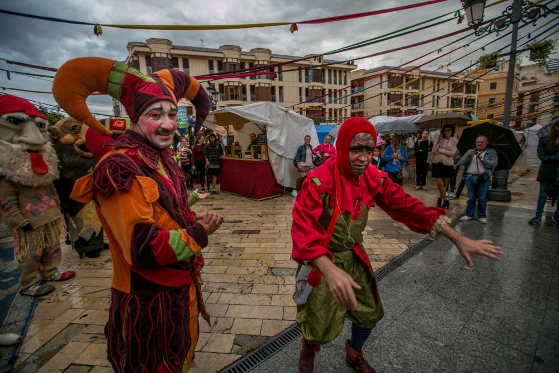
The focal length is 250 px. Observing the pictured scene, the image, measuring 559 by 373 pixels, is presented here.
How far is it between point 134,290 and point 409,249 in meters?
3.92

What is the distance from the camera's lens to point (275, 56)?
1310 inches

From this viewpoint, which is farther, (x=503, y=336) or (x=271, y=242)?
(x=271, y=242)

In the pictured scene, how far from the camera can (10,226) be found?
2742 millimetres

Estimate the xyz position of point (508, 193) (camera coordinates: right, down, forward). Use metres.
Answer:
(5.88, 0.17, 6.34)

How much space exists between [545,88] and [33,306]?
1721 centimetres

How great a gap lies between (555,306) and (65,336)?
4.78m

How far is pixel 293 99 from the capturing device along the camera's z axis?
3475 cm

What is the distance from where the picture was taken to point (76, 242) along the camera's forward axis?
154 inches

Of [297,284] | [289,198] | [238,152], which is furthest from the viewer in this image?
[238,152]

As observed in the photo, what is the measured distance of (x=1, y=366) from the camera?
1970 mm

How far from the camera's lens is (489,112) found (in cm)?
4106

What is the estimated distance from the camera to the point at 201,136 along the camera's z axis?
10867mm

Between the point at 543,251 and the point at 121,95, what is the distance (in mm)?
5504

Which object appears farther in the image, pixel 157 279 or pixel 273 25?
pixel 273 25

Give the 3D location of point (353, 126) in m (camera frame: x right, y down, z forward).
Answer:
(0.48, -0.39, 1.63)

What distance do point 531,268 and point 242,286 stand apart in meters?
3.73

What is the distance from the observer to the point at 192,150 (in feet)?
29.9

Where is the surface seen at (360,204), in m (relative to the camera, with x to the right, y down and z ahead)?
(0.57, 0.13, 1.74)

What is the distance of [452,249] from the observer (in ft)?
12.6

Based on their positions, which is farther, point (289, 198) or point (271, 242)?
point (289, 198)

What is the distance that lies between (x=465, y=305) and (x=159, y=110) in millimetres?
3310

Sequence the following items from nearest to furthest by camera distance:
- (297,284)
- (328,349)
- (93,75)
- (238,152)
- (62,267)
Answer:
1. (93,75)
2. (297,284)
3. (328,349)
4. (62,267)
5. (238,152)
